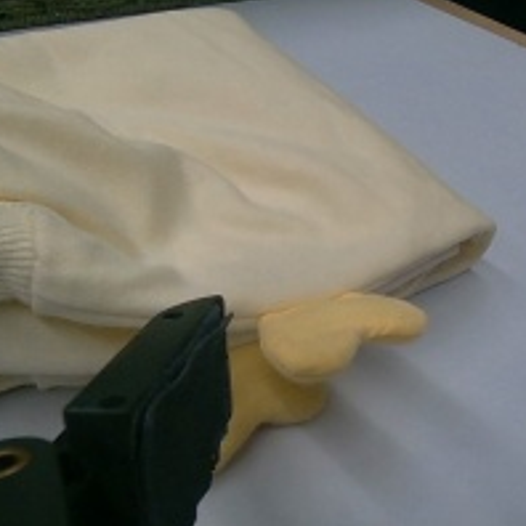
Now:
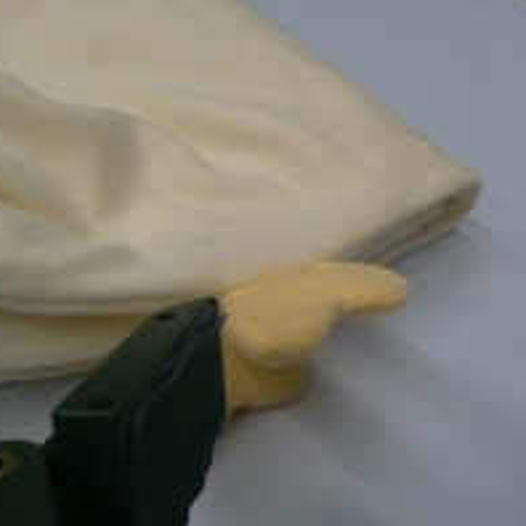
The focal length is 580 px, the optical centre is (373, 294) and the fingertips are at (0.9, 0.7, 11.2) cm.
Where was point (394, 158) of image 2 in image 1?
[416, 200]
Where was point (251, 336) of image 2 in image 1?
[284, 354]
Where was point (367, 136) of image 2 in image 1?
[393, 180]
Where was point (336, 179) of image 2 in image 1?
[362, 217]
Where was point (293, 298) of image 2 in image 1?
[322, 323]
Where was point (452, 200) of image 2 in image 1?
[468, 242]
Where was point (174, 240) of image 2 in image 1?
[216, 265]
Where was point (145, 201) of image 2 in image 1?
[191, 230]
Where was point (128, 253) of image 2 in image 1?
[176, 275]
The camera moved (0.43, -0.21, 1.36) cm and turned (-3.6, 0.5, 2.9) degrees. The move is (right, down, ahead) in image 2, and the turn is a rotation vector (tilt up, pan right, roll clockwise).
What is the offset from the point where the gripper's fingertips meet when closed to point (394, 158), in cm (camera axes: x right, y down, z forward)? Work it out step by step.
In image 1: (416, 200)
Lens distortion: small
Without the rotation = (416, 200) rotated by (3.6, -0.5, -2.9) degrees = (406, 160)
Disparity in x = 406 − 394 = 12 px
Pixels from centre = 406 − 373 = 33 px
Depth = (focal length × move right − pixels from centre × move ahead) / disparity = (580 × 0.43 − 33 × 1.36) / 12 = (249.4 − 44.88) / 12 = 204.52 / 12 = 17.0 cm
Right of the camera = (x − centre x) × depth / focal length = (394 − 373) × 17.0 / 580 = 0.6 cm
Down from the camera = (y − centre y) × depth / focal length = (158 − 294) × 17.0 / 580 = -4.0 cm
Offset = (right, down, depth) − fingertips = (0.6, -4.0, 17.0) − (0.9, 0.7, 11.2) = (-0.3, -4.7, 5.8) cm
Would closing now pinch that exact spot? no
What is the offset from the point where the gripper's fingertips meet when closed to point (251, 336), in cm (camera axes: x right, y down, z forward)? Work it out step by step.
In image 1: (284, 354)
Lens distortion: small
Without the rotation = (284, 354) rotated by (3.6, -0.5, -2.9) degrees = (281, 322)
Disparity in x = 281 − 251 = 30 px
Pixels from centre = 281 − 373 = -92 px
Depth = (focal length × move right − pixels from centre × move ahead) / disparity = (580 × 0.43 − (-92) × 1.36) / 30 = (249.4 − (-125.12)) / 30 = 374.52 / 30 = 12.5 cm
Right of the camera = (x − centre x) × depth / focal length = (251 − 373) × 12.5 / 580 = -2.6 cm
Down from the camera = (y − centre y) × depth / focal length = (336 − 294) × 12.5 / 580 = 0.9 cm
Offset = (right, down, depth) − fingertips = (-2.6, 0.9, 12.5) − (0.9, 0.7, 11.2) = (-3.5, 0.2, 1.3) cm
Would closing now pinch that exact spot? maybe
